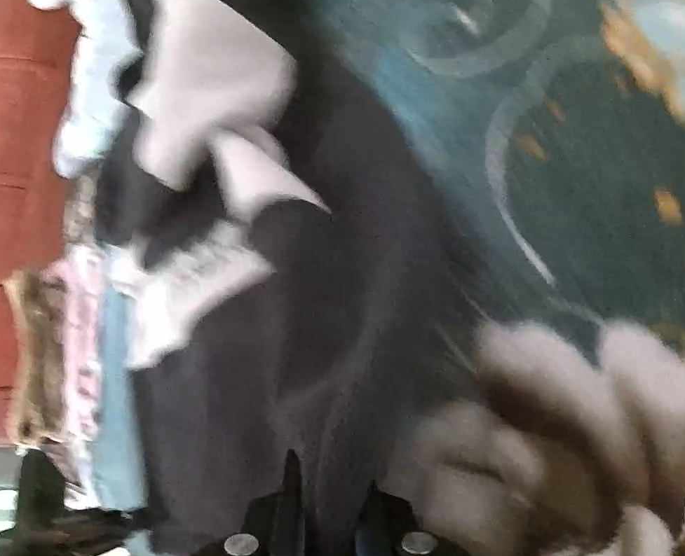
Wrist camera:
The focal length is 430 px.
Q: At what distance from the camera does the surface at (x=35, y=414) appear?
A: The camera is 49.0 centimeters from the surface at (x=35, y=414).
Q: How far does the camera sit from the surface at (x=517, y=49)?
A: About 15.4 centimeters from the camera.
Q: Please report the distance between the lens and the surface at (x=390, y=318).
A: About 16.0 centimeters from the camera.
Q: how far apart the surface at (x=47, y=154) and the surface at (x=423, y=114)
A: It's about 112.0 centimeters.
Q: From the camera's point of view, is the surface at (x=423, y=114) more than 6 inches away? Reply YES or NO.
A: YES
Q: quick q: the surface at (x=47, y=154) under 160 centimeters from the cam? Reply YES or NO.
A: YES
